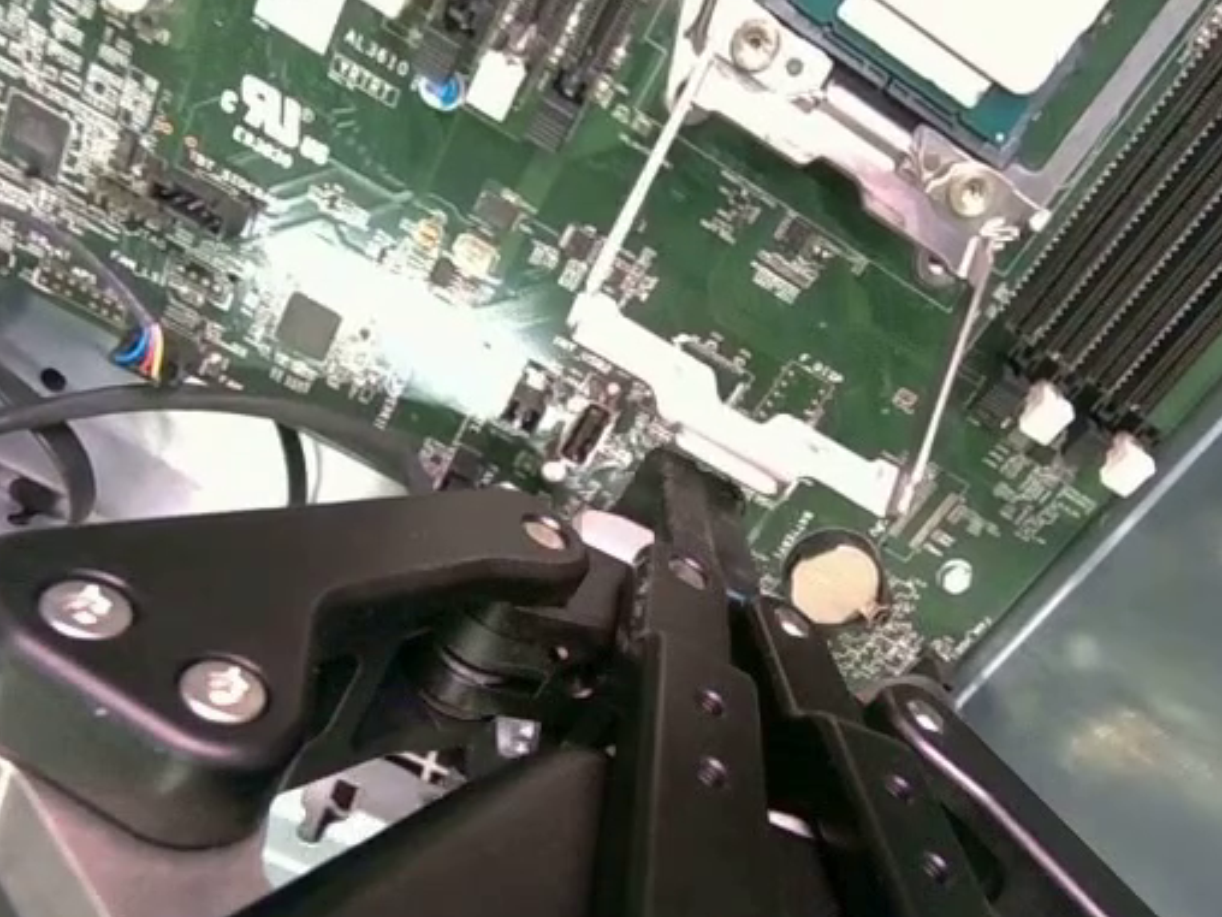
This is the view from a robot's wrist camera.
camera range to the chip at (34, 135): 17.7 centimetres
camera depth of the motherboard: 18.1 centimetres
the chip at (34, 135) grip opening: 1.2 centimetres
